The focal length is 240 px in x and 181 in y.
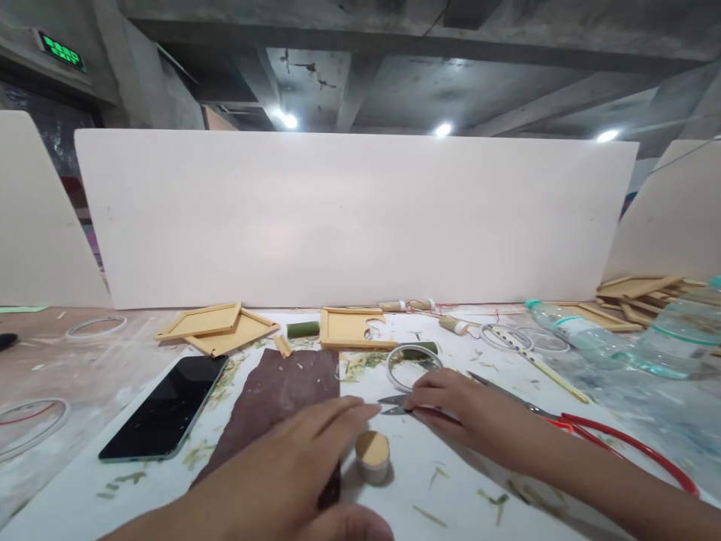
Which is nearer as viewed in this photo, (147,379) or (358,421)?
(358,421)

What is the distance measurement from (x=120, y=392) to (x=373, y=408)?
0.361 m

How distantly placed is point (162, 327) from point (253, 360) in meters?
0.257

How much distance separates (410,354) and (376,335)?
8.2 centimetres

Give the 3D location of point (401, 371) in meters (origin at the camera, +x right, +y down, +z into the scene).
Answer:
(0.060, 0.206, 0.377)

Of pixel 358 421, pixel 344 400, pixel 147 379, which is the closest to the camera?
pixel 358 421

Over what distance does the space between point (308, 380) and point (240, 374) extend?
0.104 m

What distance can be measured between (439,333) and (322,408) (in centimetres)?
33.5

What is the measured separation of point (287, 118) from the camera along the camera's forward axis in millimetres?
4038

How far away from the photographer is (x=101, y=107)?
1692 millimetres

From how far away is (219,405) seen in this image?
0.293 metres

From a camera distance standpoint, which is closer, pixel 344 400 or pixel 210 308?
pixel 344 400

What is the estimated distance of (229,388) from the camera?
32.0 centimetres

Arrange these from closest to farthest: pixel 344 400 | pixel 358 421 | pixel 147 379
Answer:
1. pixel 358 421
2. pixel 344 400
3. pixel 147 379

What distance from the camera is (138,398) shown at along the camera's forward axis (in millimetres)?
294

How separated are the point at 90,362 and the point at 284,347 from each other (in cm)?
32.7

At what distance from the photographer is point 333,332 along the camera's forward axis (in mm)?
451

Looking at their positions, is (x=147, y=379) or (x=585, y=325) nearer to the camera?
(x=147, y=379)

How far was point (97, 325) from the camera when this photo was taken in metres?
0.450

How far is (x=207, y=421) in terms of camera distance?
273mm

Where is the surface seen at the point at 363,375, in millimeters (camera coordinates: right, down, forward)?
(2, 209, 362)

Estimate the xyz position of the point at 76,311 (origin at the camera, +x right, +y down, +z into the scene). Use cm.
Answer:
(-67.6, 12.8, 50.4)

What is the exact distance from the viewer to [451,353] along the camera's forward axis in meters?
0.437
